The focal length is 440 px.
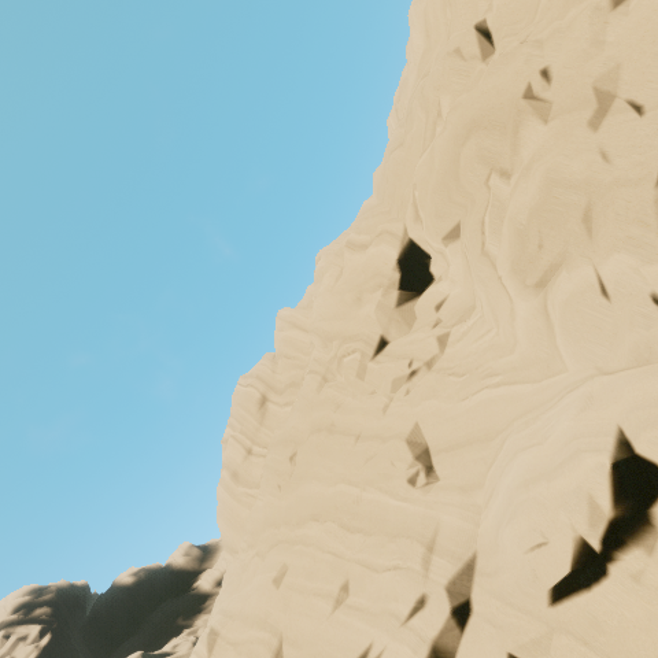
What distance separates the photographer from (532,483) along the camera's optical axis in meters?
9.48

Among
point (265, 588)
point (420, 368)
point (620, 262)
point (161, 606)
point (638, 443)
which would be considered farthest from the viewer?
point (161, 606)

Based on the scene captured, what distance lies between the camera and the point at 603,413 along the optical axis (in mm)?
9207

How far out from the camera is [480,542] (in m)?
11.1

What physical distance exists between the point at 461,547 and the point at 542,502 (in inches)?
127

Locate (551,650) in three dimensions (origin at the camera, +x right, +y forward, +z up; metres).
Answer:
(4.68, 9.00, -6.77)

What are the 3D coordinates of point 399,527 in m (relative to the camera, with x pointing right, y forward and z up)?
(2.11, 12.89, -5.94)

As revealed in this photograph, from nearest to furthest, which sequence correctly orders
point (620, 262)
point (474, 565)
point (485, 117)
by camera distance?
1. point (620, 262)
2. point (474, 565)
3. point (485, 117)

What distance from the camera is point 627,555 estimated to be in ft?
27.5

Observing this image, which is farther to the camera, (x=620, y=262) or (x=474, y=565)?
(x=474, y=565)

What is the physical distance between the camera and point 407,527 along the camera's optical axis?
12605 millimetres

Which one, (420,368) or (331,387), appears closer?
(420,368)

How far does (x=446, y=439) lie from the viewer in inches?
566

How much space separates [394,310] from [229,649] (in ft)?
44.2

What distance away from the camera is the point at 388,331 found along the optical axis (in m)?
18.4

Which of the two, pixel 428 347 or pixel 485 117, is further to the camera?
pixel 428 347

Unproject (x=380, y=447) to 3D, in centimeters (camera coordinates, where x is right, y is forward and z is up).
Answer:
(190, 1604, -441)

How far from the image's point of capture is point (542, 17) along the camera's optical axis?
41.3 ft

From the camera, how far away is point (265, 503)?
1996 centimetres

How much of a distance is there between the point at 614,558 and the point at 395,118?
22.4m

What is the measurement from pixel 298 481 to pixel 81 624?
80.3 meters

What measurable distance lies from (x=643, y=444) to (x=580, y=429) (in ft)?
4.03

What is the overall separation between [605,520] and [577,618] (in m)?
2.39
